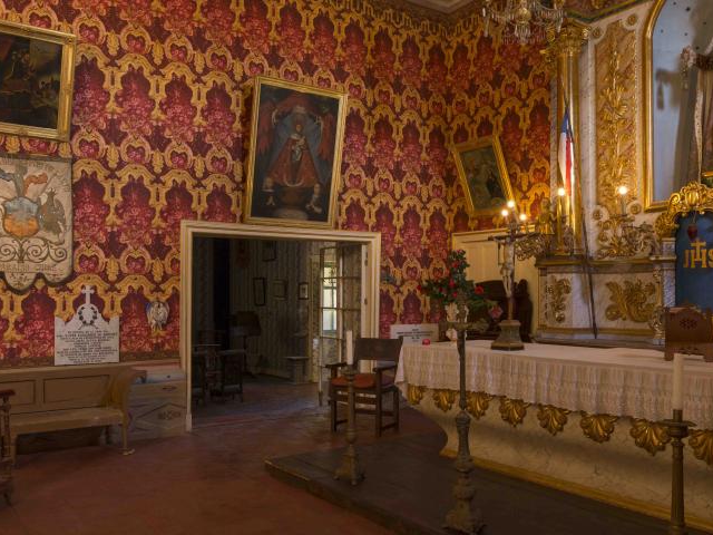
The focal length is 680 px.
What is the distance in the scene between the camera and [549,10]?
19.3 ft

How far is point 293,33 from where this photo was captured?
30.2 feet

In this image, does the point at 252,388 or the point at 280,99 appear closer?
the point at 280,99

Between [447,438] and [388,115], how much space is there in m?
5.25

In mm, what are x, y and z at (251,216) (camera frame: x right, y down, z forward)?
(-1342, -648, 8691)

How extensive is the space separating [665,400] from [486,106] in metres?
6.51

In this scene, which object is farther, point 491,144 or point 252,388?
point 252,388

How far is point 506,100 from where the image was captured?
9628mm

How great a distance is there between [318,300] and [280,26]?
5055 millimetres

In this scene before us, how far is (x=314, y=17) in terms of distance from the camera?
942 cm

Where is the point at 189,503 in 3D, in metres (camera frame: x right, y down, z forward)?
(-1.30, 1.84, 5.34)

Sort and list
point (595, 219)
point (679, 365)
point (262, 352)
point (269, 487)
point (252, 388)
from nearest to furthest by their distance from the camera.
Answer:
point (679, 365)
point (269, 487)
point (595, 219)
point (252, 388)
point (262, 352)

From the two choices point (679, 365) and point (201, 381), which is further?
point (201, 381)

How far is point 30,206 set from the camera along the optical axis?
7.37 m

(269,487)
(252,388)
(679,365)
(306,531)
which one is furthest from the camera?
(252,388)

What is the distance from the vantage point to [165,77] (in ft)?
27.1

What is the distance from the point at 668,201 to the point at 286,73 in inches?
201

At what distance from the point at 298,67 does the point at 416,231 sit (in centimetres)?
299

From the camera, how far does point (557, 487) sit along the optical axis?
518 centimetres

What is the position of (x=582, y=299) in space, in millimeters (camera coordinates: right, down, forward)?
(2719, 382, 8061)

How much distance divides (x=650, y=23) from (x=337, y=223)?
467cm

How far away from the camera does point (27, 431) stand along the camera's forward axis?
662 cm

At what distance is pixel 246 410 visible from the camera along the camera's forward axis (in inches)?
375
